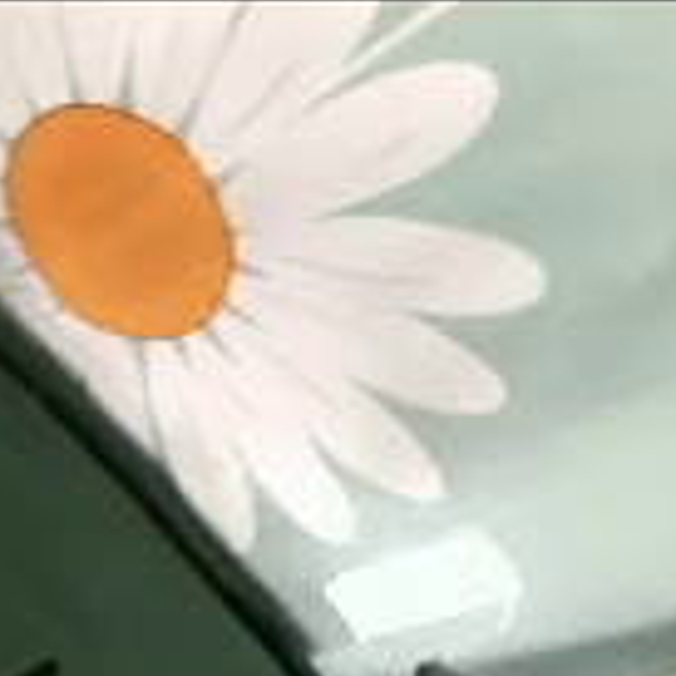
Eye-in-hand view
> How much distance separates the camera from the spot at [130, 486] in inches? Reply in plain English.
Approximately 8.0 inches.
> Kindly provide the distance between the spot at [609, 619] and the spot at [367, 515]. (in inches) Reply in plain English.
1.6 inches or so.
> How far off is the spot at [2, 535] from the spot at [372, 175] in inches? Reply in plain English.
About 4.7 inches, straight-line.
